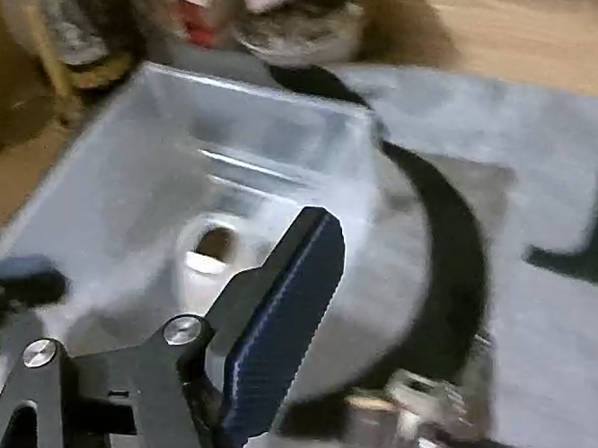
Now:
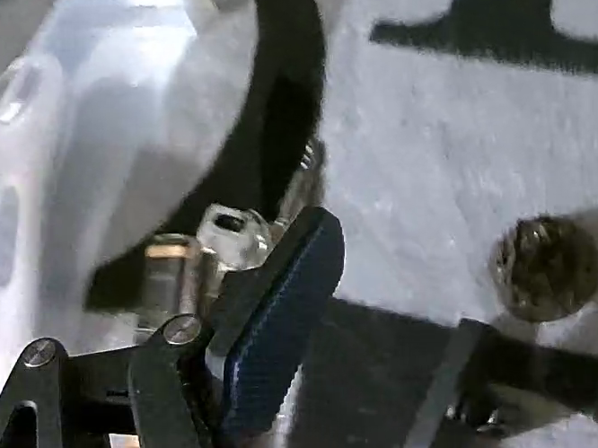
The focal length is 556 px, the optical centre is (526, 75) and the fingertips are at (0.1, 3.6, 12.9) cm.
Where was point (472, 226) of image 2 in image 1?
out of view
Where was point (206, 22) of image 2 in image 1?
[379, 215]
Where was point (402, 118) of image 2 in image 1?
[550, 324]
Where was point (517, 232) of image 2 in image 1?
out of view
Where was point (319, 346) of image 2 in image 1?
out of view
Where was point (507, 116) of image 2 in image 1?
out of view
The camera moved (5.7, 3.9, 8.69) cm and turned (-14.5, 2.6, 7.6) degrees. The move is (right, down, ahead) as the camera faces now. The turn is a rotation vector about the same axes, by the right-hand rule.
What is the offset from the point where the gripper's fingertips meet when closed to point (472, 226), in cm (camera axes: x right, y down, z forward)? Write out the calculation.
Same point in image 1: out of view, so can't triangulate
Estimated depth: about 16.7 cm
Right of the camera: about -1.7 cm
Down from the camera: about 4.7 cm
Offset = (right, down, depth) - fingertips = (-1.7, 4.7, 16.7) - (0.1, 3.6, 12.9) = (-1.8, 1.1, 3.8) cm
Between the fingers? no
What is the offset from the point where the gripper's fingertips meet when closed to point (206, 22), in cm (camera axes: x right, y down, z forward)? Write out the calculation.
Same point in image 1: (379, 215)
Lens distortion: too large to triangulate
Estimated depth: about 23.2 cm
Right of the camera: about -15.2 cm
Down from the camera: about -2.5 cm
Offset = (right, down, depth) - fingertips = (-15.2, -2.5, 23.2) - (0.1, 3.6, 12.9) = (-15.3, -6.1, 10.3) cm
Between the fingers? no
